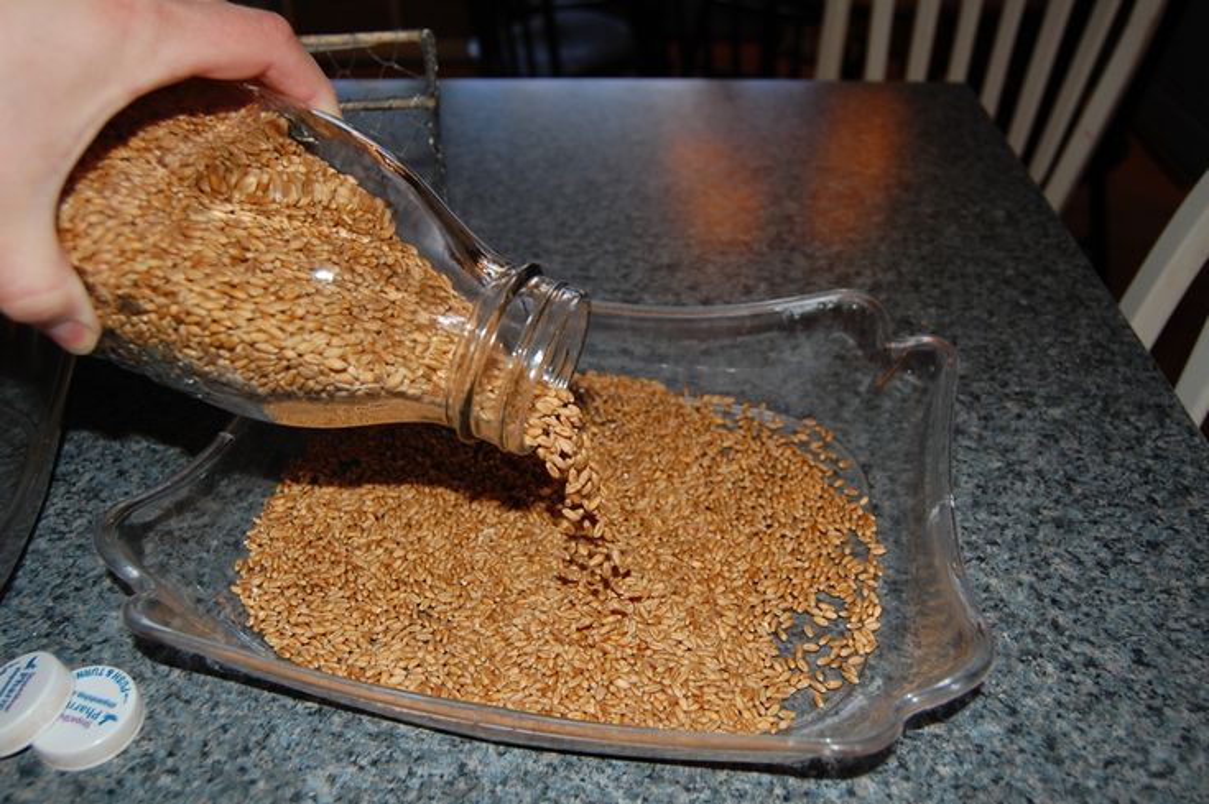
Let me know whether the glass jar at (x=306, y=275) is farther from the camera than 200mm. (Y/N)
Y
What's the distance to the pile of grain at (x=541, y=632) from the camera position in millimeters?
406mm
What is the Euclidean distance between the pile of grain at (x=541, y=632) and the glass jar at (x=306, y=275) in millimeters?
141mm
Please report the distance between the lens and the plastic bottle cap at (x=92, y=720). In millimeters, please.
366mm
What's the camera's distance to pixel (x=624, y=596) in millimeters?
414mm
